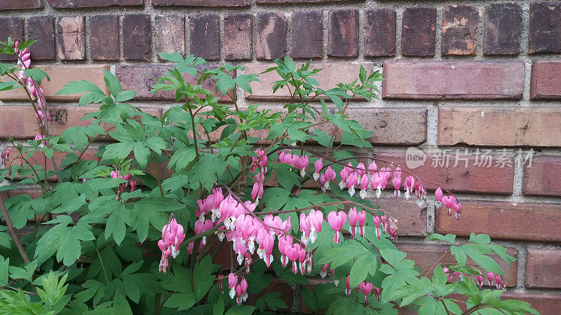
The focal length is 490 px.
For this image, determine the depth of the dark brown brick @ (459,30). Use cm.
72 centimeters

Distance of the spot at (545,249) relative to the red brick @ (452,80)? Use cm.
29 centimeters

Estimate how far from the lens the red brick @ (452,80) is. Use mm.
726 millimeters

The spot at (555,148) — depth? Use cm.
72 centimeters

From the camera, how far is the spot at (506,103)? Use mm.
725 millimeters

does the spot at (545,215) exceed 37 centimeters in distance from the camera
yes

